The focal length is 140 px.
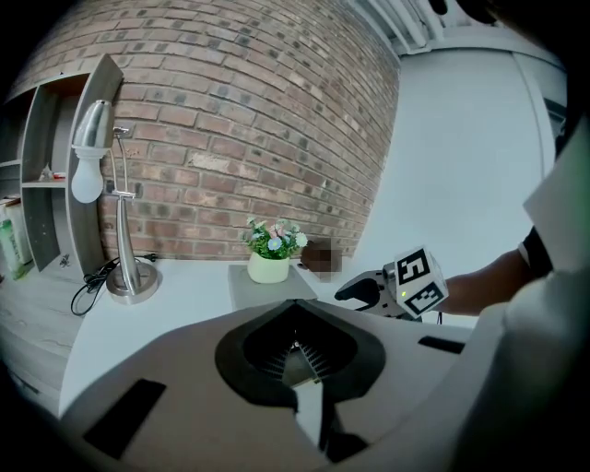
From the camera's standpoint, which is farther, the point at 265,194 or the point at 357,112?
the point at 357,112

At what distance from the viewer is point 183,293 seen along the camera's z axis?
0.30 meters

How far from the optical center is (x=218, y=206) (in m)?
0.44

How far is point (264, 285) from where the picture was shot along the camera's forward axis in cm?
38.3

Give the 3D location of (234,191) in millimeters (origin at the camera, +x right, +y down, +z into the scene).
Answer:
(-200, -145, 445)

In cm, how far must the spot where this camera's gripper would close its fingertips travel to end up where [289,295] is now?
29.2

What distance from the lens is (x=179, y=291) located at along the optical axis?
0.30 meters

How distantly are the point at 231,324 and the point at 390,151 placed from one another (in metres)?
1.25

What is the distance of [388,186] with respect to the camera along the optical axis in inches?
33.16

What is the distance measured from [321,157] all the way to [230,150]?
0.38 metres

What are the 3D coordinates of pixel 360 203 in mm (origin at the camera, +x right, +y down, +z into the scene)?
(444, -198, 847)

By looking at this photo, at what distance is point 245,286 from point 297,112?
2.073 ft

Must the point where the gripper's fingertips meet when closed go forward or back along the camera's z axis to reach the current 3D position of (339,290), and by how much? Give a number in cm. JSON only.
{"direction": "forward", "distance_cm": 17.3}

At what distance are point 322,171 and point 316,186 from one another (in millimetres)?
73

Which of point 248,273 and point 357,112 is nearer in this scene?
point 248,273

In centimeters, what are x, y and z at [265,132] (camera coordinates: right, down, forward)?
(-9.7, -35.0, 41.5)

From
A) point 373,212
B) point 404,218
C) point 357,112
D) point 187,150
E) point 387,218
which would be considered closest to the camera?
point 187,150

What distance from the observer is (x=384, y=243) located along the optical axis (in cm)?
85.1

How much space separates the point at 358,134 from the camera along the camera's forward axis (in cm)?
62.0

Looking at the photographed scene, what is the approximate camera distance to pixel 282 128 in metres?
0.44

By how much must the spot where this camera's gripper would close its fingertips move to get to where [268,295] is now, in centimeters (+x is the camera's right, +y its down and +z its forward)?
(-7.3, 11.2, 24.0)

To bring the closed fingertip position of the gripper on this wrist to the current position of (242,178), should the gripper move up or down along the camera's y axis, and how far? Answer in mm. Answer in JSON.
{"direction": "up", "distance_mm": 242}

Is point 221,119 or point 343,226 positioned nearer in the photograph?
point 221,119

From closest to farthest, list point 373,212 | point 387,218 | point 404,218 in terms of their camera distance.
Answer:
point 404,218 < point 387,218 < point 373,212

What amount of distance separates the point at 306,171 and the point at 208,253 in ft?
1.67

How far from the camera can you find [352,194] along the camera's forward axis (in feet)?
2.52

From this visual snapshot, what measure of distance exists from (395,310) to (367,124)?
3.010 ft
